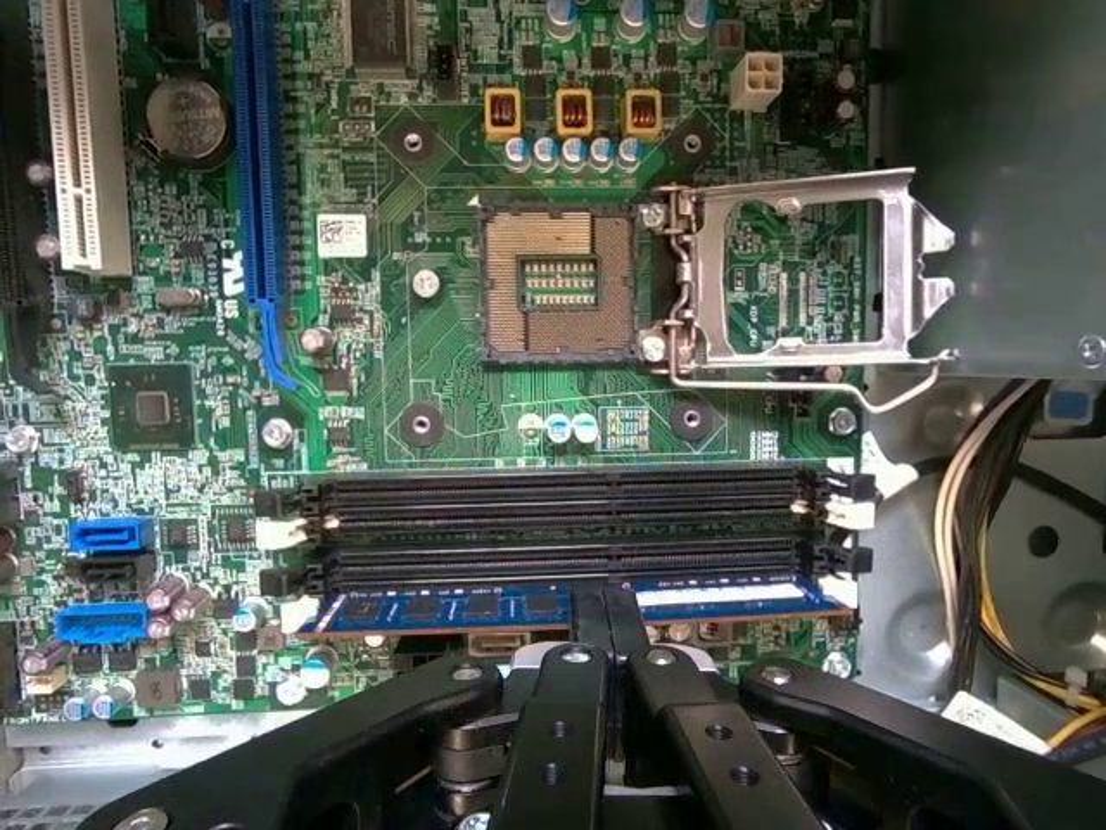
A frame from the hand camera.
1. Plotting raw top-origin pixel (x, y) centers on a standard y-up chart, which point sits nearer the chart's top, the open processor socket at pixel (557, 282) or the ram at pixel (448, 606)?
the ram
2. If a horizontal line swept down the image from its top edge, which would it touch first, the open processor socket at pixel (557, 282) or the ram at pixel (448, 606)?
the open processor socket
